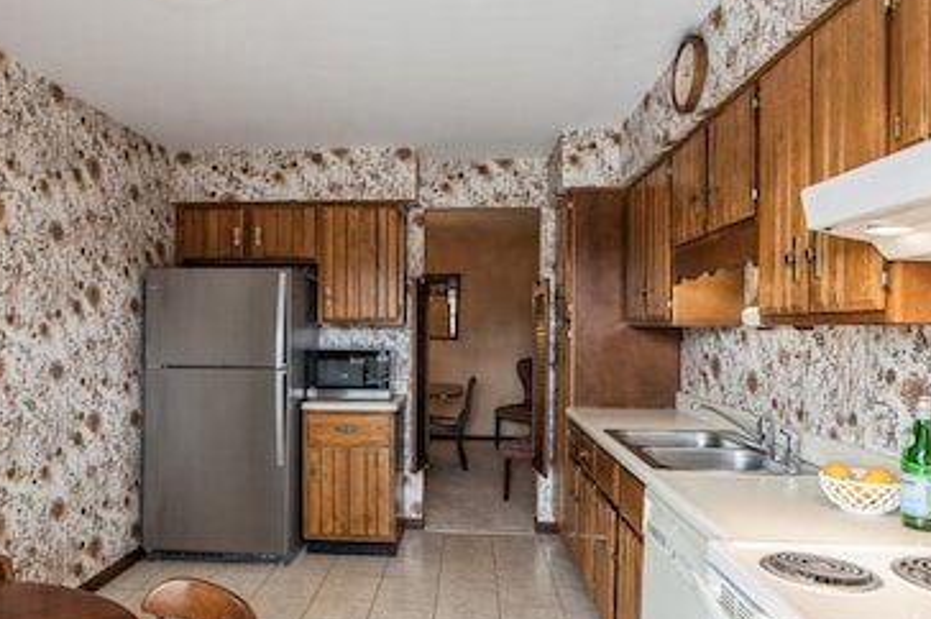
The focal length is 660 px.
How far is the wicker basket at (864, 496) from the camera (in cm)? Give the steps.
Opposite edges: (820, 491), (900, 501)
Physical size ~ 19.6 cm
Apparent size = sqrt((900 - 820)**2 + (501 - 491)**2) = 81 px
Distance = focal length * physical size / apparent size = 660 * 19.6 / 81 = 159.7 cm
